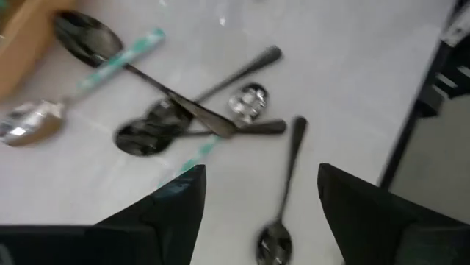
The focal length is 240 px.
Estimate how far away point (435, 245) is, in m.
0.05
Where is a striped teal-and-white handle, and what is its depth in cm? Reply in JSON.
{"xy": [147, 43], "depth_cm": 24.5}
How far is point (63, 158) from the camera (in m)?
0.23
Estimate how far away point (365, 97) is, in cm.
28.9
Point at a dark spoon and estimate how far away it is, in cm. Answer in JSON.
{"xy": [275, 241], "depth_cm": 24.2}
